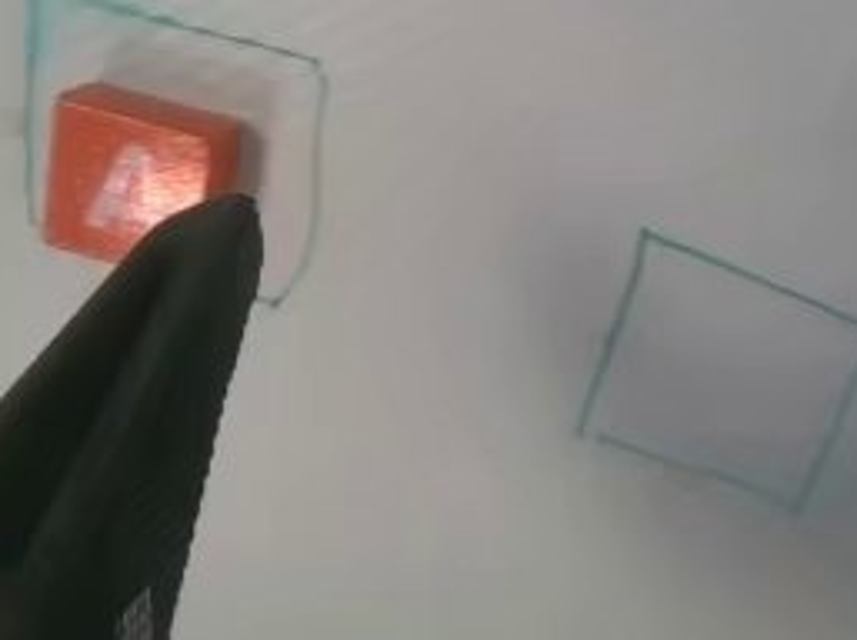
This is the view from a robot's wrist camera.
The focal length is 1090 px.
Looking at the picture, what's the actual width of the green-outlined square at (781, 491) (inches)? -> 2.0 inches
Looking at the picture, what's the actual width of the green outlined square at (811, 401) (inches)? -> 2.0 inches
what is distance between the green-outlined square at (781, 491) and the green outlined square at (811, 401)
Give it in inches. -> 0.8 inches
